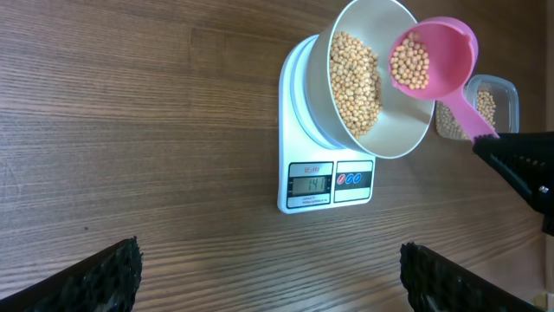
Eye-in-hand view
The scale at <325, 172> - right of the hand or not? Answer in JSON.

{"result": true}

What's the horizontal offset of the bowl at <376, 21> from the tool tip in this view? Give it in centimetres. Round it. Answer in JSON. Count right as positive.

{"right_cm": 11}

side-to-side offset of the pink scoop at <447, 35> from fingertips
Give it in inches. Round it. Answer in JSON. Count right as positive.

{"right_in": 6}

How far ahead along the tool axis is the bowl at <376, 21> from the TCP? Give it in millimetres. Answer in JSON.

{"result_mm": 282}

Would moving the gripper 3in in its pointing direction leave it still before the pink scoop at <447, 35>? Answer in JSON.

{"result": true}

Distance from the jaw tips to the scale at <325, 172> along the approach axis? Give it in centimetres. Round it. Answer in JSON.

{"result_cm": 24}

